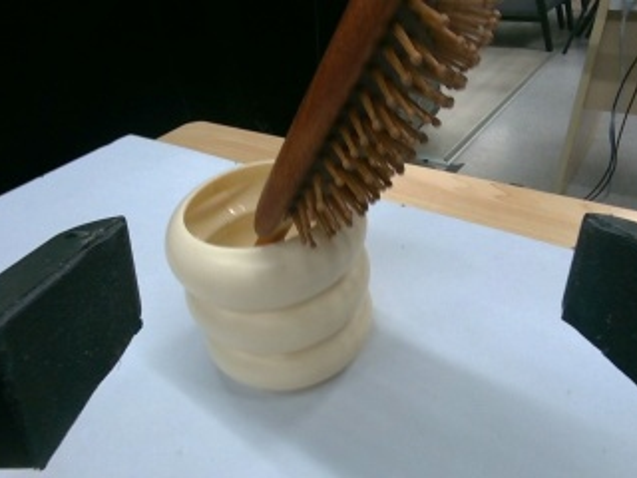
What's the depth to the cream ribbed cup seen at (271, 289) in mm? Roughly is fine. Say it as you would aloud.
one hundred ninety-two millimetres
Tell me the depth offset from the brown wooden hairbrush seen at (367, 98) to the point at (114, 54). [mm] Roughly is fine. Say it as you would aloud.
one thousand thirteen millimetres
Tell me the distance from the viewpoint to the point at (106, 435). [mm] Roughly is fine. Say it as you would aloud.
two hundred thirty-four millimetres
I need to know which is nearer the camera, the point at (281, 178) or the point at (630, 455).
the point at (281, 178)
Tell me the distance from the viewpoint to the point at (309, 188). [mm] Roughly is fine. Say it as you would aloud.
one hundred sixty-one millimetres
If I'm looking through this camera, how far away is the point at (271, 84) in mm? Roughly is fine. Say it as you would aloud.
one thousand three hundred seventy-three millimetres
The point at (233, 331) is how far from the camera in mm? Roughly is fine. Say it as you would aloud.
two hundred fourteen millimetres
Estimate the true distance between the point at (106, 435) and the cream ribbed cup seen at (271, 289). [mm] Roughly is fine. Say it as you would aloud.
one hundred thirty-three millimetres
